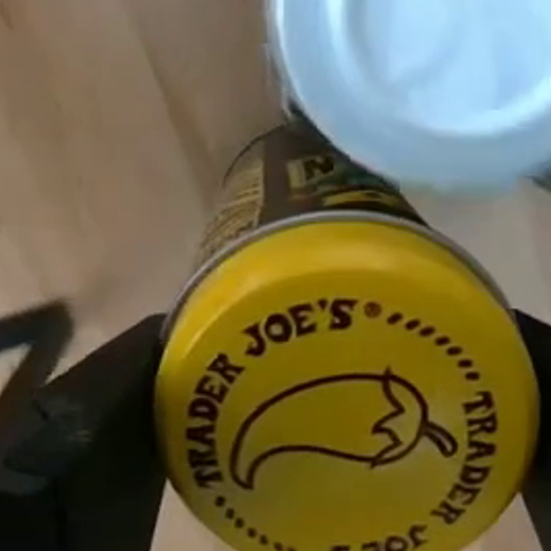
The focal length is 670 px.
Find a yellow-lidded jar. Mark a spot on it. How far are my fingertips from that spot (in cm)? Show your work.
Where the fingertips would meet: pixel (333, 340), depth ≈ 11.0 cm
Yellow-lidded jar: pixel (344, 419), depth ≈ 7.8 cm
Ahead = object depth - fingertip depth = 7.8 - 11.0 = -3.2 cm
Right of the fingertips ≈ -0.2 cm
Down from the fingertips ≈ 0.4 cm
Straight-line distance = √(ahead² + right² + down²) = √((-3.2)² + (-0.2)² + 0.4²) = 3.2 cm
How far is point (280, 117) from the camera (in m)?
0.18
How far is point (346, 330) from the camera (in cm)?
7.5
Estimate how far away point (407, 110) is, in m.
0.07
